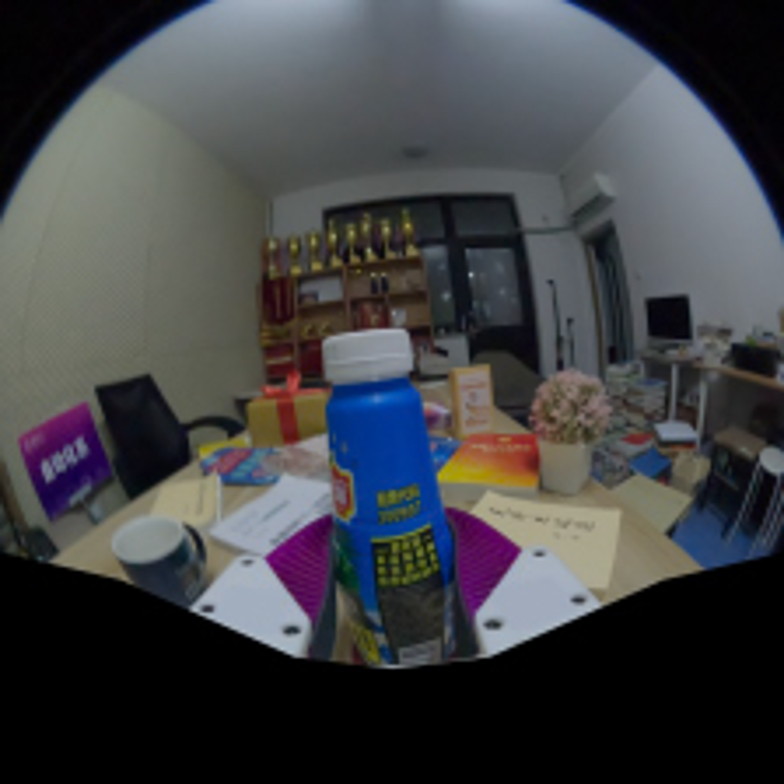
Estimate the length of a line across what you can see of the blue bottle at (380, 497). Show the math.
Physical size ≈ 3.8 cm
Opposite edges: (334, 500), (439, 494)
Apparent size = √((439 − 334)² + (500 − 494)²) = 105 px
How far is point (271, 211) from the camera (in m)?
3.065
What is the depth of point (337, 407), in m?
0.103
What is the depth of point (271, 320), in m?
3.054
